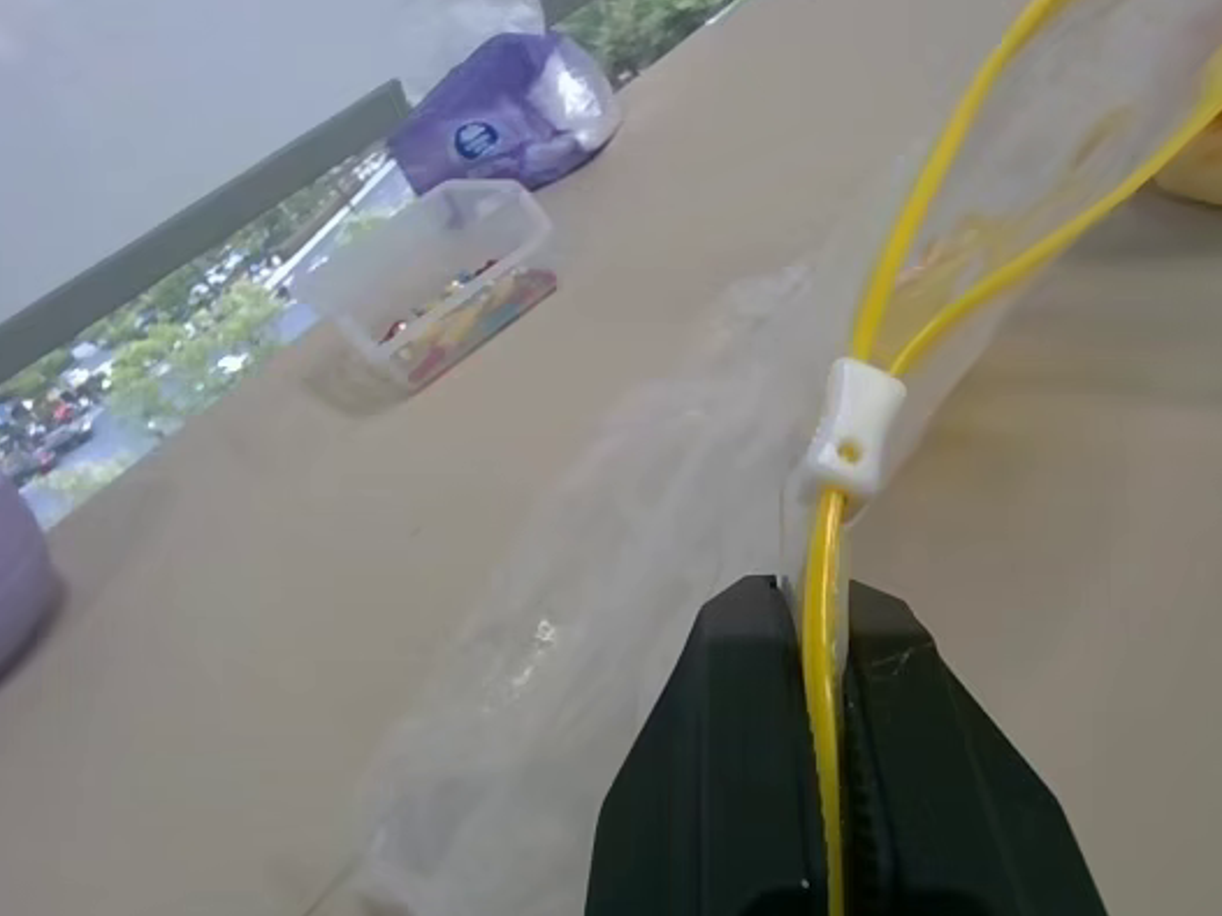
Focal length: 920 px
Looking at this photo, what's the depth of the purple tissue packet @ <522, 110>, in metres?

The depth is 0.432 m.

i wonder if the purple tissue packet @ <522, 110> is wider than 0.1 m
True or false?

false

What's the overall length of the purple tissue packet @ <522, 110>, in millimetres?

99 mm.

